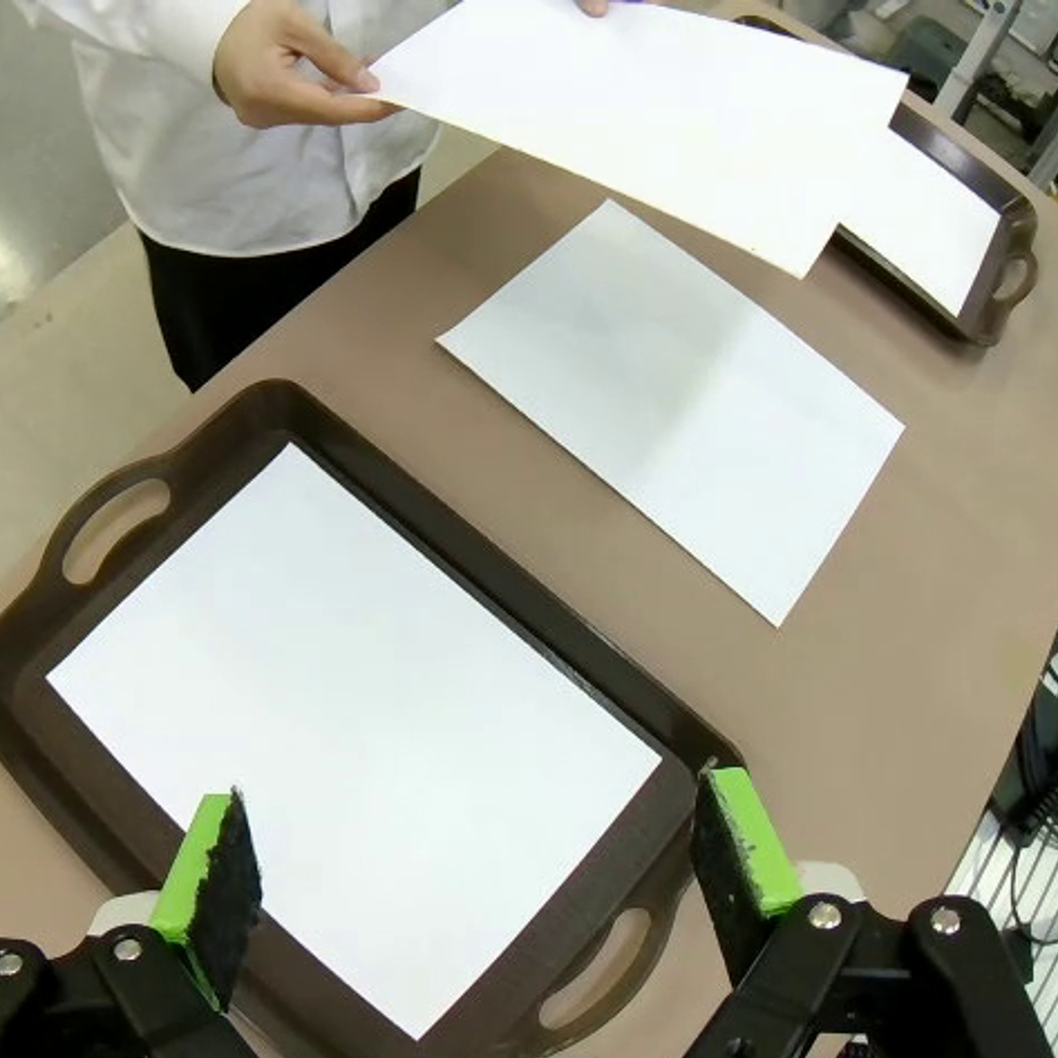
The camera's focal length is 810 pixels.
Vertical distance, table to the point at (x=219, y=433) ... 2.0 centimeters
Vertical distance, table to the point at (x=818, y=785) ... 0.0 centimeters
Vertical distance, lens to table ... 45.9 centimeters
